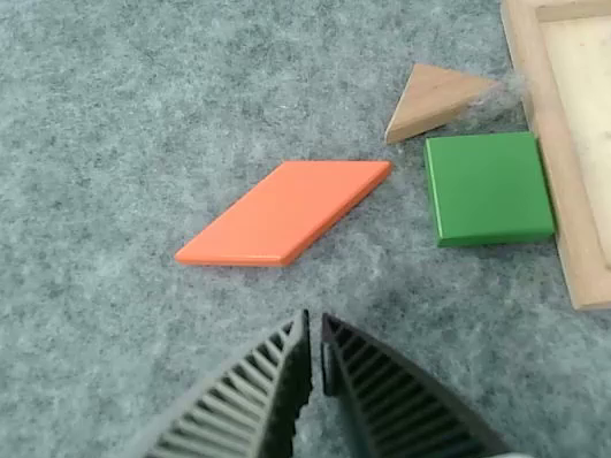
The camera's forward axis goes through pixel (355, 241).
position of the orange parallelogram wrt camera, x right, y down, z forward, units millimeters?
(-22, -9, 158)
Where in 3D space is the green square, relative to the camera? Use the camera axes x right, y down, z forward and give the answer in millimeters.
(39, -16, 155)
Determine the vector, in millimeters, from the camera's origin to the tan triangle, with components along x right, y down, z forward.
(25, -47, 173)
